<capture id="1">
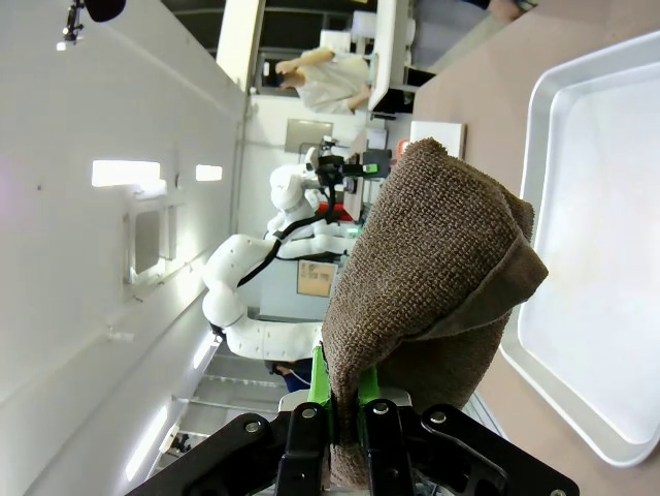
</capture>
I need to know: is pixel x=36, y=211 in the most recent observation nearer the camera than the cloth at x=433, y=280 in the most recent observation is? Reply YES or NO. NO
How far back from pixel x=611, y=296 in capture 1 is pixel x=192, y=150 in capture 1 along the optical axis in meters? approx. 3.62 metres
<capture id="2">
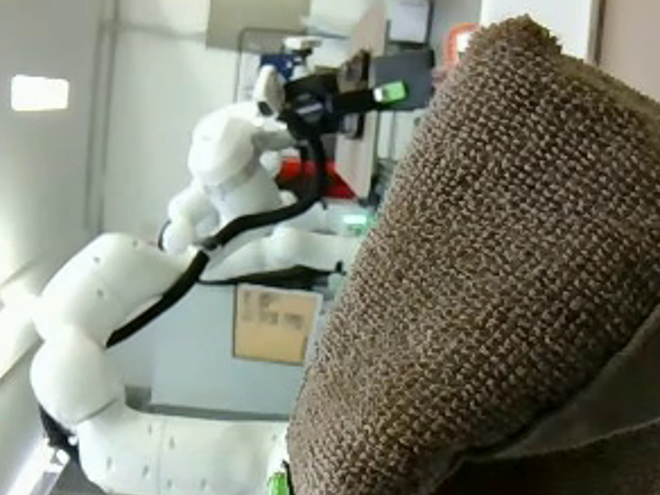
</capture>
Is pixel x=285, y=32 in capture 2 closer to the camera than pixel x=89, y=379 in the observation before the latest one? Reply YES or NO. NO
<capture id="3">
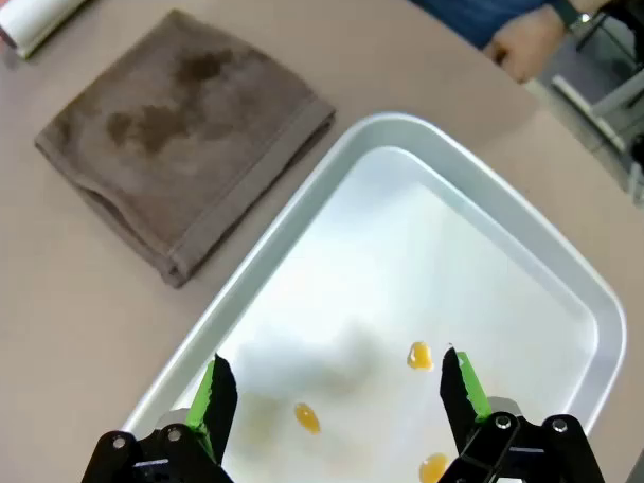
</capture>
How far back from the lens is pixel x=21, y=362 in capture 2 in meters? approx. 4.60 metres
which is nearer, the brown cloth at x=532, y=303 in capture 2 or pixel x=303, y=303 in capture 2 the brown cloth at x=532, y=303 in capture 2
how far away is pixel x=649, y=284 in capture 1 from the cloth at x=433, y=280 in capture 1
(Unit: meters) approx. 0.28 metres
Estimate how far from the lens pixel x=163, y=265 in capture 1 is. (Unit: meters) approx. 3.46 metres
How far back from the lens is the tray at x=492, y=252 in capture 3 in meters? approx. 0.27 metres
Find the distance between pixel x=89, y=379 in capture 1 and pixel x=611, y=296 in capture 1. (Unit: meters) approx. 2.79 metres
